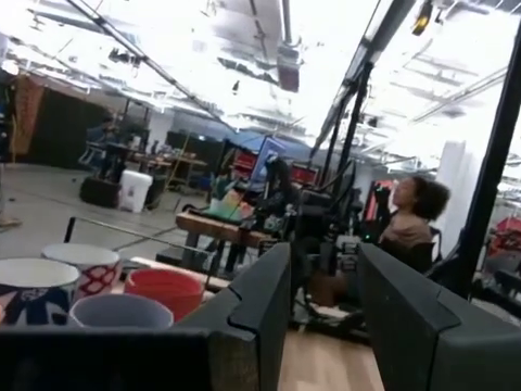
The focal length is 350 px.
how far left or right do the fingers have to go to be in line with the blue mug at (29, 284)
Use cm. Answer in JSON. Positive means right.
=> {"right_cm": -24.9}
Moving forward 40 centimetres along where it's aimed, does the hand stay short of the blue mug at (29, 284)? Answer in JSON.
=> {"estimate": false}
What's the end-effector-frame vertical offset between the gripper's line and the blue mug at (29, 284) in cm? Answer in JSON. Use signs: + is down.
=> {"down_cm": 12.2}
